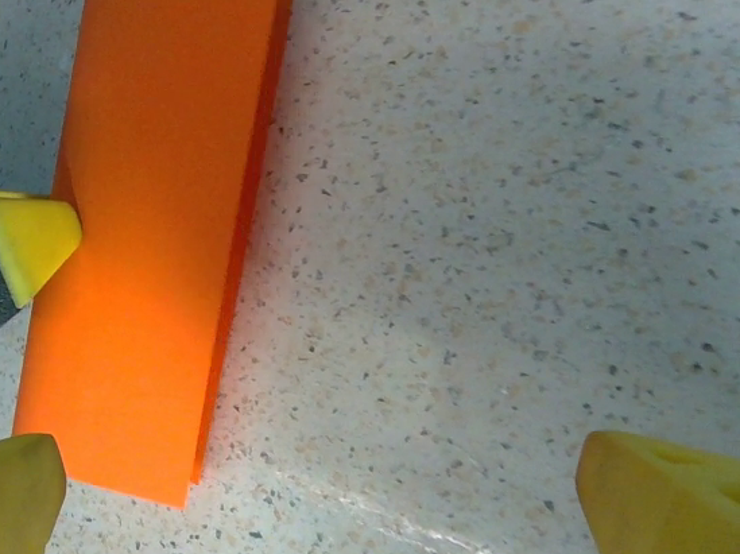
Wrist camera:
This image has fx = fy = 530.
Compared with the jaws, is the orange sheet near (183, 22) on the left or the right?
That's left.
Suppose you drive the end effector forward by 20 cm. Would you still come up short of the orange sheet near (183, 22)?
no
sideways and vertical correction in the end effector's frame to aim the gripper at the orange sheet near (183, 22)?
Move 4.4 cm to the left and 6.7 cm up.
